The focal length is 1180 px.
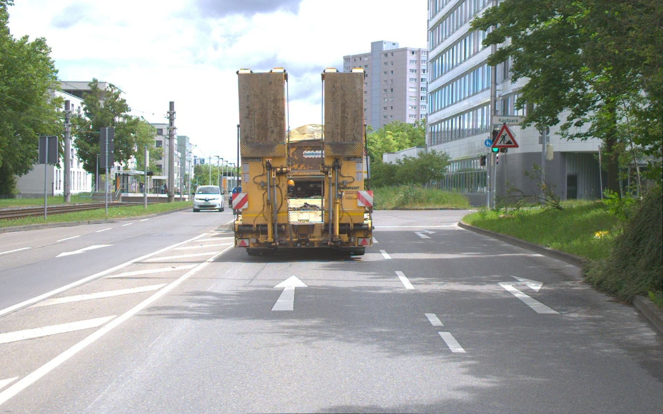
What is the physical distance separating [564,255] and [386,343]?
1146 cm

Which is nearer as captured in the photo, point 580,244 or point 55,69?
point 580,244

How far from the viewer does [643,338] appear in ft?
37.7

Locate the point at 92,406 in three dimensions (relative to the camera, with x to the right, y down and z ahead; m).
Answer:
(-1.57, 1.34, 7.86)

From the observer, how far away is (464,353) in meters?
10.3

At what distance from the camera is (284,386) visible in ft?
28.4

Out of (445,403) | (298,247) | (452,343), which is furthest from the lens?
(298,247)

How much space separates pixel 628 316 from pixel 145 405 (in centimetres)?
692

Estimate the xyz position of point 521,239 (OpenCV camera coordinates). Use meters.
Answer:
(4.37, 0.82, 26.88)

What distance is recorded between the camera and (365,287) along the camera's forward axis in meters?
16.1

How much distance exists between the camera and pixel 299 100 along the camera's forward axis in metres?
21.1

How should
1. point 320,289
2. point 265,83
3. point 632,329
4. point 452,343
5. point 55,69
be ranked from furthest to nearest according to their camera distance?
point 55,69 → point 265,83 → point 320,289 → point 632,329 → point 452,343

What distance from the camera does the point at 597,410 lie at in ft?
26.3

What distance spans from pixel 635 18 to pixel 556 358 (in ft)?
17.7

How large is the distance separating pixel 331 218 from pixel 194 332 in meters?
10.00

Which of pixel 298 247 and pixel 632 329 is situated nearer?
pixel 632 329

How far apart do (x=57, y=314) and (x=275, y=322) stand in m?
2.51

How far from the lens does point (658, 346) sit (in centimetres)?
1103

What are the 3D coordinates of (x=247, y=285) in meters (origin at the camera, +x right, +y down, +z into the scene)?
(-1.13, 1.13, 16.22)

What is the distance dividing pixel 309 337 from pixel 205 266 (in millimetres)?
8480

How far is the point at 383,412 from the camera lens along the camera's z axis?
7.83 m

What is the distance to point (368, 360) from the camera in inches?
392

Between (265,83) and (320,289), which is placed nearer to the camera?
(320,289)
